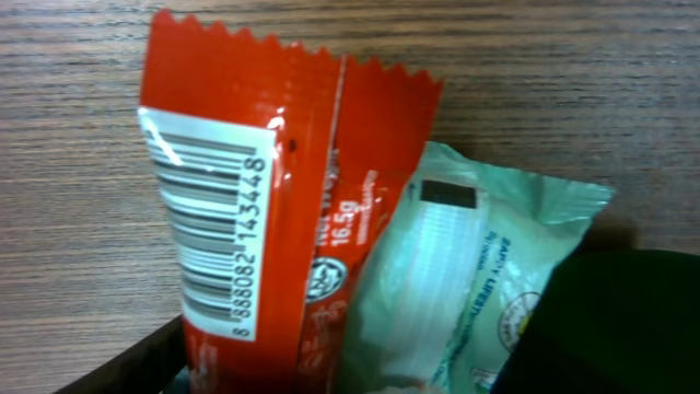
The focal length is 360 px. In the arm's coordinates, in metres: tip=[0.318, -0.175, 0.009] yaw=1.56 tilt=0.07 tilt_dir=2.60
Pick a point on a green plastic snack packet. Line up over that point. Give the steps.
Green plastic snack packet: at (492, 222)
Where the gripper would land: (345, 278)
Offset right in the picture: about 0.027 m
Offset up in the picture: about 0.038 m
Picture right, in the arm's axes = (cos(yaw), sin(yaw)) = (cos(1.56), sin(1.56)) = (0.011, 1.000)
Picture up, in the arm's axes = (-sin(yaw), cos(yaw)) = (-1.000, 0.011)
Move = offset right * picture right + offset up * picture up = 0.027 * (0.011, 1.000) + 0.038 * (-1.000, 0.011) = (-0.038, 0.027) m
Target = tip + move = (0.318, -0.175) + (-0.038, 0.027) = (0.280, -0.148) m
Distance to move = sqrt((-0.038)^2 + 0.027^2) = 0.047 m
Lined up to begin with (within 0.02 m)? 0.047 >= 0.02, so no
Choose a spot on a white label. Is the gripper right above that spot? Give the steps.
White label: at (212, 154)
Where the gripper would land: (345, 278)
Offset right in the picture: about -0.019 m
Offset up in the picture: about 0.056 m
Picture right, in the arm's axes = (cos(yaw), sin(yaw)) = (cos(1.56), sin(1.56)) = (0.011, 1.000)
Picture up, in the arm's axes = (-sin(yaw), cos(yaw)) = (-1.000, 0.011)
Move = offset right * picture right + offset up * picture up = -0.019 * (0.011, 1.000) + 0.056 * (-1.000, 0.011) = (-0.056, -0.018) m
Target = tip + move = (0.318, -0.175) + (-0.056, -0.018) = (0.262, -0.193) m
Distance to move = sqrt((-0.056)^2 + (-0.018)^2) = 0.059 m
Lined up (within 0.02 m)? 0.059 >= 0.02, so no
